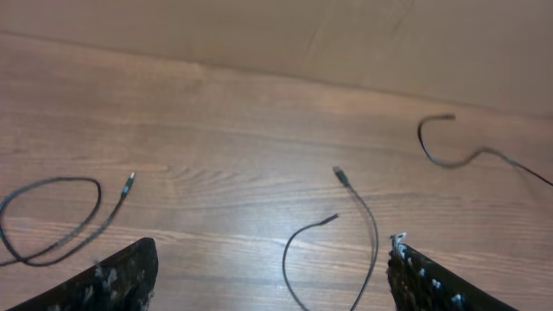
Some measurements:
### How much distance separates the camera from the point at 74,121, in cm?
54.8 centimetres

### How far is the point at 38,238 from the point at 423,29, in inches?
30.8 inches

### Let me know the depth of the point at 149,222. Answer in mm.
504 millimetres

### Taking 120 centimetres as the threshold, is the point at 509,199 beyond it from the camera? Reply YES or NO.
NO

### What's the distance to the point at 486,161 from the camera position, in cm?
68.1 centimetres

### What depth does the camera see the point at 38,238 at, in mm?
466 millimetres

